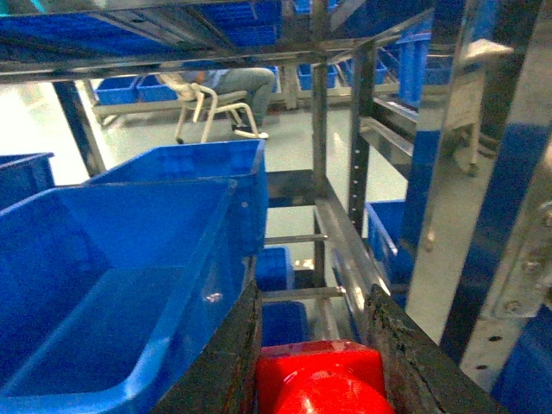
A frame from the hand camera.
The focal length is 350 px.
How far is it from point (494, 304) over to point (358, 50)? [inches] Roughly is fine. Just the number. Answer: 27
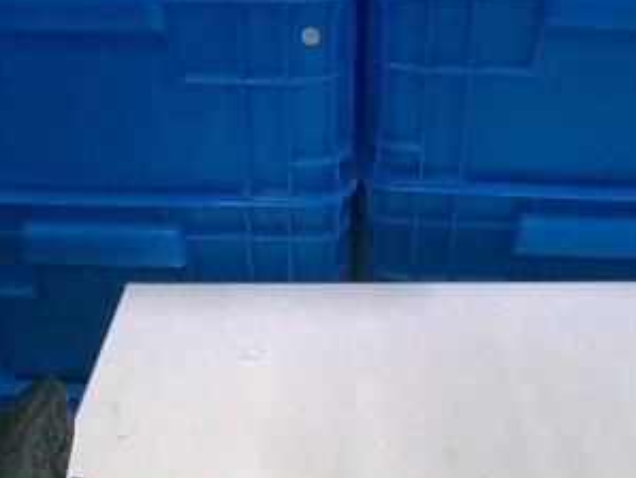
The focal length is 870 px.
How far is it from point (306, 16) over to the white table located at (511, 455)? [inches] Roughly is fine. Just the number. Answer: 10
